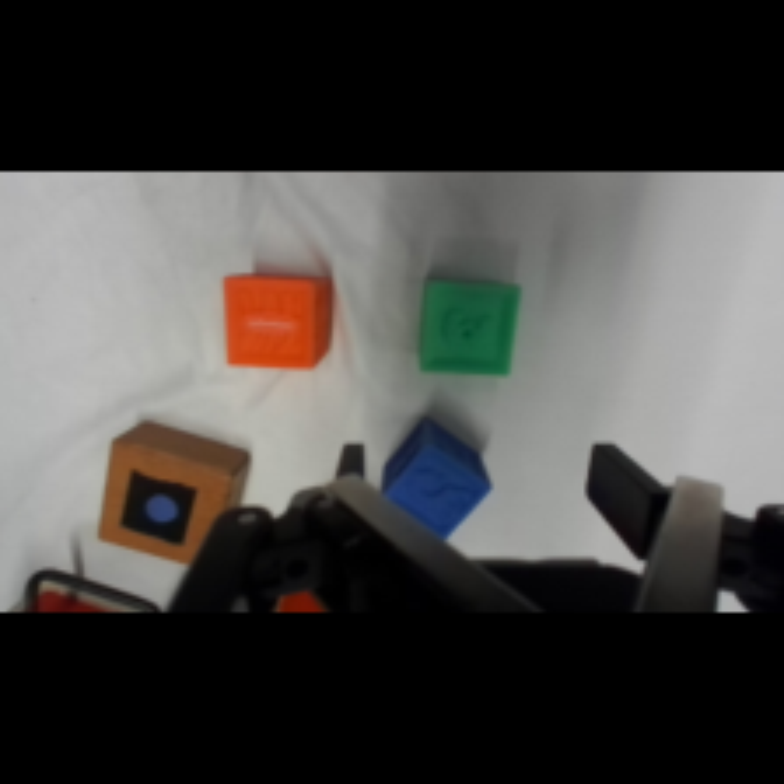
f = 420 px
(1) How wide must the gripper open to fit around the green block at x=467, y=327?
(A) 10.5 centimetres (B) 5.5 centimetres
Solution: (B) 5.5 centimetres
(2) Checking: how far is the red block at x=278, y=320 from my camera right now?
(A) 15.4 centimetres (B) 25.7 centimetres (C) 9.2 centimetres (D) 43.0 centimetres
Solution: (B) 25.7 centimetres
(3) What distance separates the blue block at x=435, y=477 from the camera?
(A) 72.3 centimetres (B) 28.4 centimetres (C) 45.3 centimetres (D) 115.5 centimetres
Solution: (B) 28.4 centimetres
